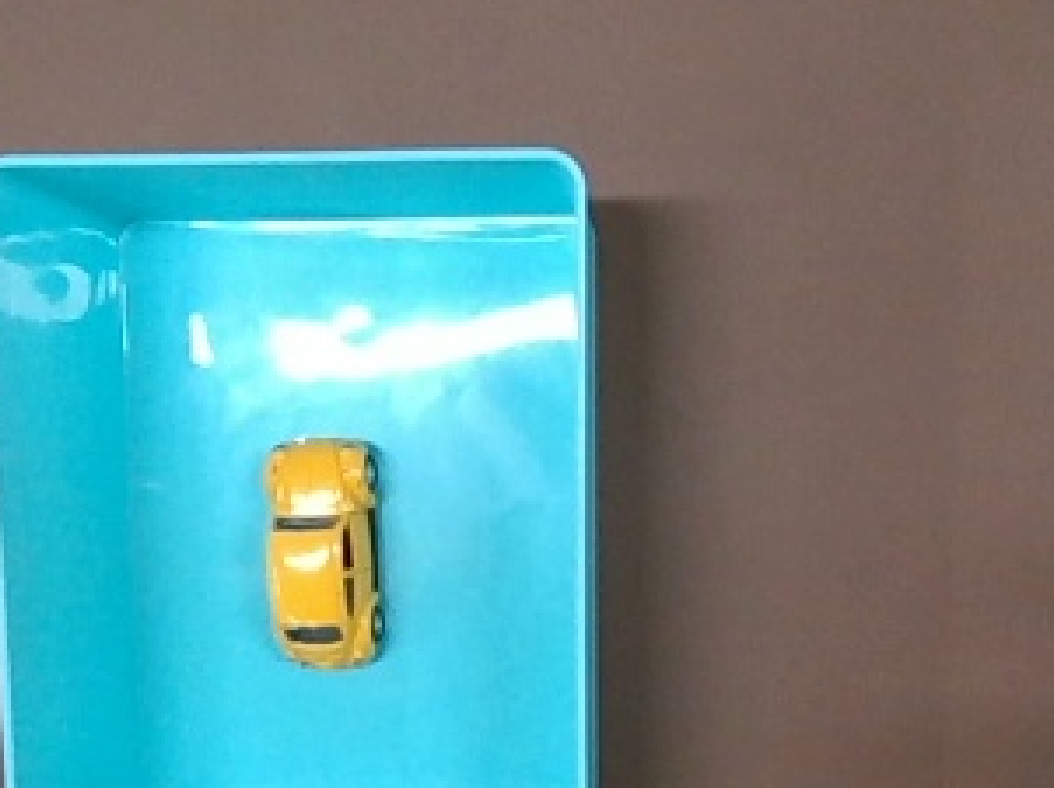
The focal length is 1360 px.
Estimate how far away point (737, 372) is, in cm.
61.0
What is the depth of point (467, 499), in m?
0.626
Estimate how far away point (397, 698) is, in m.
0.640
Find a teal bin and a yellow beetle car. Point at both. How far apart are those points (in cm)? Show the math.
Teal bin: at (197, 316), depth: about 62.3 cm
Yellow beetle car: at (320, 485), depth: about 60.0 cm
Gap across the image: about 10.1 cm
Depth gap = 62.3 - 60.0 = 2.3 cm
Distance = sqrt(gap across the image^2 + depth gap^2) = sqrt(10.1^2 + 2.3^2) = 10.4 cm
